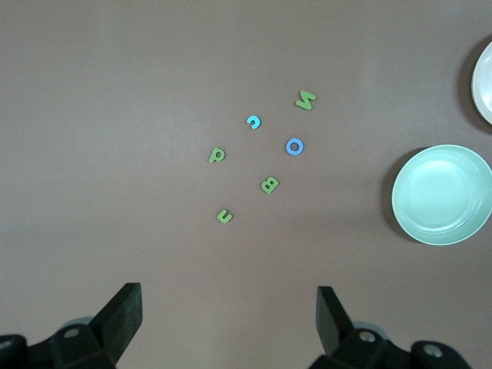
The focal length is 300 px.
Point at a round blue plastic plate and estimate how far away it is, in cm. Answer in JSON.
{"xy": [443, 186], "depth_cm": 59.4}
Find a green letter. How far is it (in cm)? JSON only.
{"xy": [270, 184], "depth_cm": 60.7}
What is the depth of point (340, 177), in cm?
60.4
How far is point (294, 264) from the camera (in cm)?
62.8
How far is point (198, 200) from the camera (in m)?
0.617
